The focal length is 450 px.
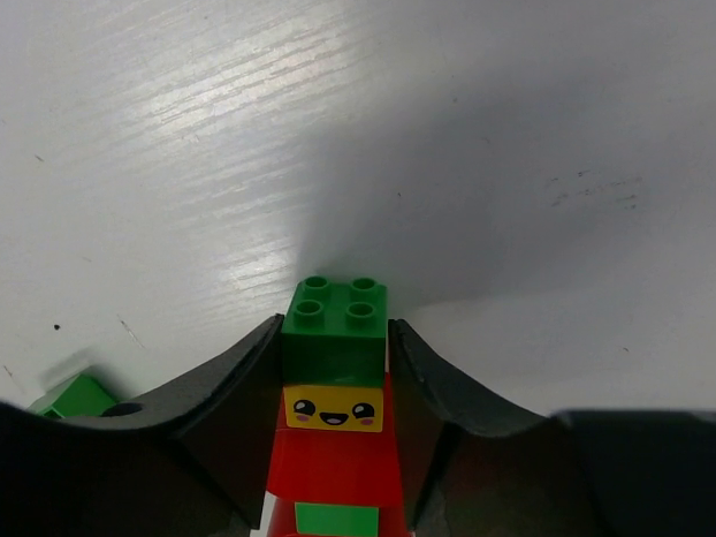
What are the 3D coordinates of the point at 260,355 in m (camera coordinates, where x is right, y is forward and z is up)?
(-0.023, 0.108, -0.021)

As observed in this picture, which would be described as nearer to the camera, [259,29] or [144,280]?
[259,29]

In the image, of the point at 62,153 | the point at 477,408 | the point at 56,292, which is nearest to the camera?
the point at 477,408

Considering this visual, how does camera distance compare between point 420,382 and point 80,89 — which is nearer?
point 420,382

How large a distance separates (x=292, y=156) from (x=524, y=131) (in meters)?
0.069

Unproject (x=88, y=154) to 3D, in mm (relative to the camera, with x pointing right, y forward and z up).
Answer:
(-87, 144, 37)

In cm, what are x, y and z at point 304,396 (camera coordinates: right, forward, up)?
(-1.7, 14.0, -4.0)

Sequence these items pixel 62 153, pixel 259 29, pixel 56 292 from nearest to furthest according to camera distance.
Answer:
pixel 259 29
pixel 62 153
pixel 56 292

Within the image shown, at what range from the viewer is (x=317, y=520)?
170mm

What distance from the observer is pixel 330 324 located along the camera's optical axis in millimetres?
134

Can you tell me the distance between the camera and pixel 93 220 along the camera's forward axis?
0.154m

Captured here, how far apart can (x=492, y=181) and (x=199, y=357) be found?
0.418ft

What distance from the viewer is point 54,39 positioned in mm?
129

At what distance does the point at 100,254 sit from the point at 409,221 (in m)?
0.110

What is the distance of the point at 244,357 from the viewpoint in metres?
0.103

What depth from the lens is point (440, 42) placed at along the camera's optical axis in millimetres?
122

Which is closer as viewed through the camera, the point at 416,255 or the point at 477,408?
the point at 477,408

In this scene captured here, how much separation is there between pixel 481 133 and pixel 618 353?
0.096 meters

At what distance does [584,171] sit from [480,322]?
0.196ft

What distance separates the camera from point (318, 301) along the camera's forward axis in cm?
13.9

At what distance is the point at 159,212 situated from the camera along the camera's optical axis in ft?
0.495

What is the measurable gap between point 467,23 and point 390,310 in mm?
92

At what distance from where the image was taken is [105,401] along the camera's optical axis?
182 mm
